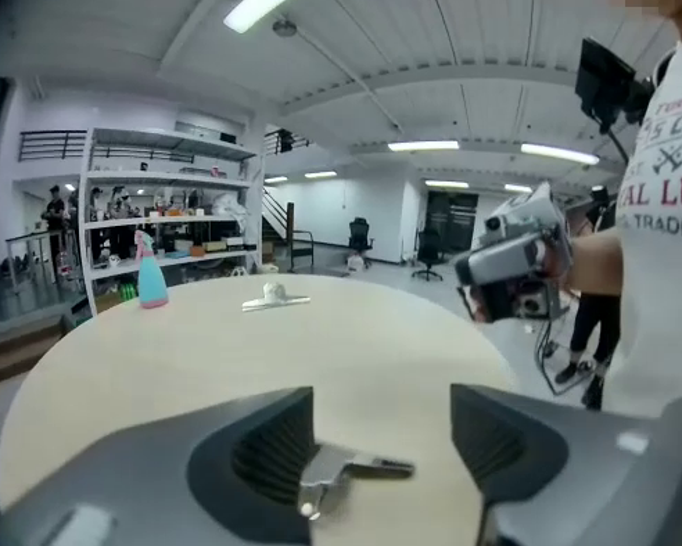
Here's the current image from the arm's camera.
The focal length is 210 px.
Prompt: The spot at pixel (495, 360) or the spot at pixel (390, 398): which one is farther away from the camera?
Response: The spot at pixel (495, 360).

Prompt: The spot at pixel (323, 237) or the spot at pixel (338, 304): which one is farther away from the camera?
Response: The spot at pixel (323, 237).

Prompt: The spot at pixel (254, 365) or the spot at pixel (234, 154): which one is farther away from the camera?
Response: The spot at pixel (234, 154).

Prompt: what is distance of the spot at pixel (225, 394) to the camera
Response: Around 0.241m.

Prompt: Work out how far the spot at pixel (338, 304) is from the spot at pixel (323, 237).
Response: Around 5.478m.

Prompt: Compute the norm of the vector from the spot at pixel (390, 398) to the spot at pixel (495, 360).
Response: Around 0.216m.

